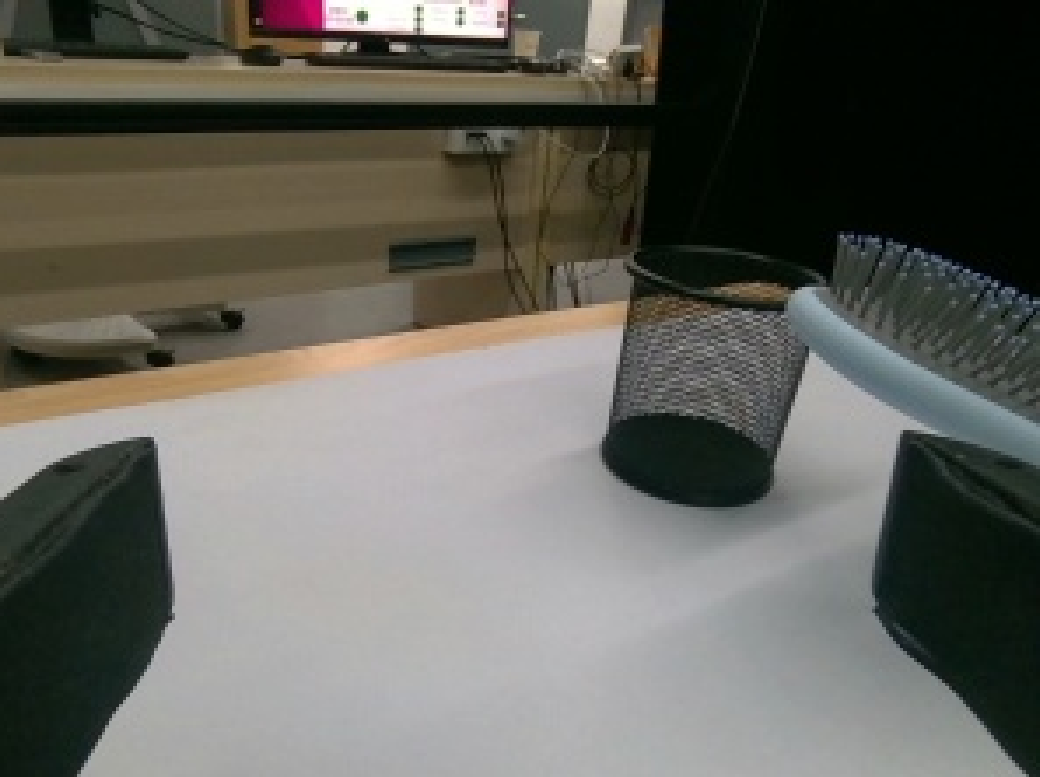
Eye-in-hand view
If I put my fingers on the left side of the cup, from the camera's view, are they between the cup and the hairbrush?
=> no
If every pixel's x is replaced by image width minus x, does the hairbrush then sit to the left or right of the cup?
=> left
